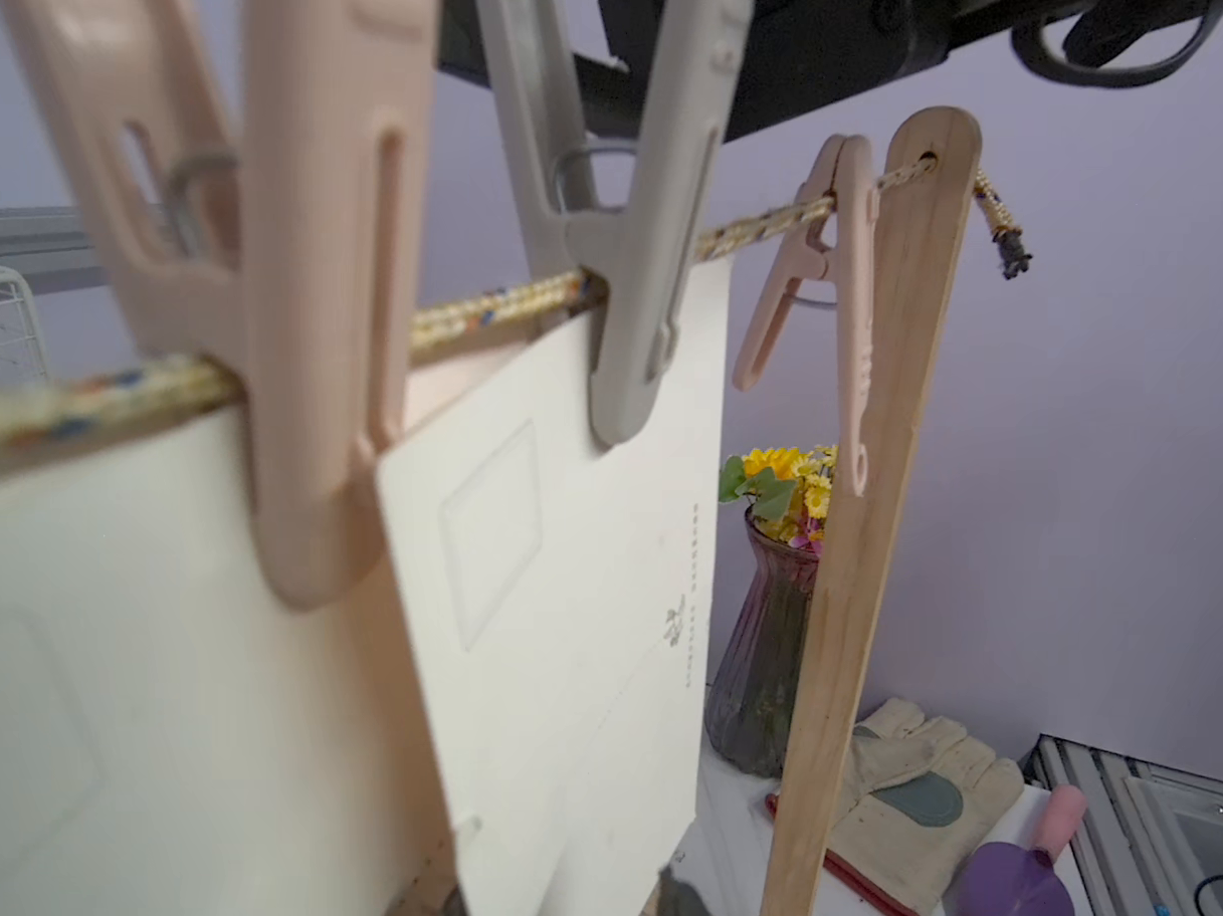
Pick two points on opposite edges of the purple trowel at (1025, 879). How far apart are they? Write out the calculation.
Physical size ≈ 7.2 cm
Edges: (962, 873), (1063, 883)
Size in the image = √((1063 − 962)² + (883 − 873)²) = 101 px
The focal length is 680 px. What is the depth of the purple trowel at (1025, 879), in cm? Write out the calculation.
Distance from the camera = focal length × physical size ÷ size in the image = 680 × 7.2 ÷ 101 = 48.5 cm
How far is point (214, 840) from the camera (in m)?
0.065
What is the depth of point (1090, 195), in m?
0.500
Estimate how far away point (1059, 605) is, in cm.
62.1
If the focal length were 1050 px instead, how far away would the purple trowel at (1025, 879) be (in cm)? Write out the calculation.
Distance from the camera = focal length × physical size ÷ size in the image = 1050 × 7.2 ÷ 101 = 74.9 cm
